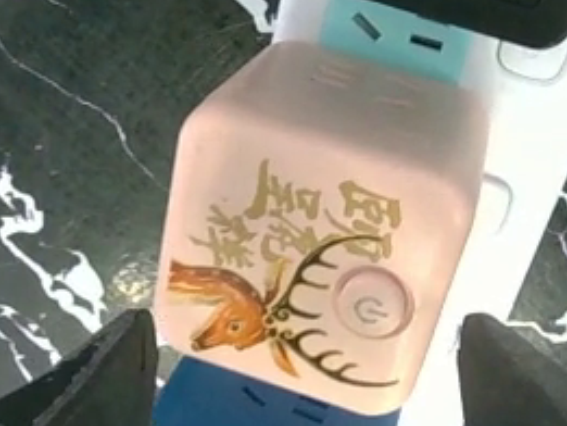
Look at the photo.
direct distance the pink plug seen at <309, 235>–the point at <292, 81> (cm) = 3.5
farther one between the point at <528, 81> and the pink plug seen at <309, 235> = point at <528, 81>
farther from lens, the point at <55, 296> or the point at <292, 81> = point at <55, 296>
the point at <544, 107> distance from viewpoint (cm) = 19.8
